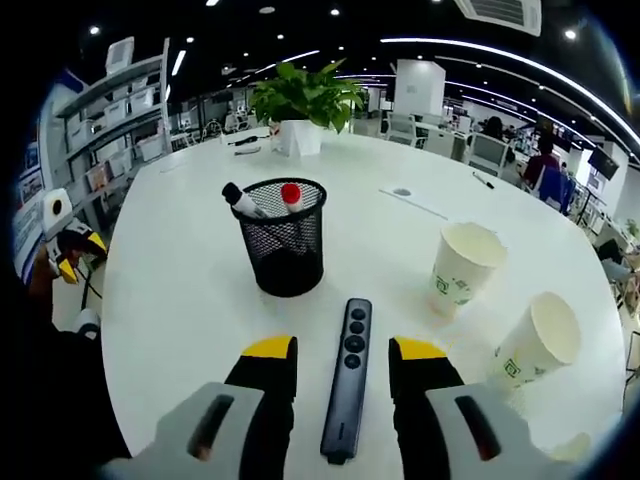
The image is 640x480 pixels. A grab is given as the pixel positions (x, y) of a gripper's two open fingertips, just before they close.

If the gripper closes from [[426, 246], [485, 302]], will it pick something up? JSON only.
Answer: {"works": true}

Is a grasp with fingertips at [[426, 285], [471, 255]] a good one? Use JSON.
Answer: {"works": false, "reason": "finger_hits_object"}

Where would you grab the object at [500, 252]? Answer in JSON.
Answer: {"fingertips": [[428, 244], [500, 286]]}

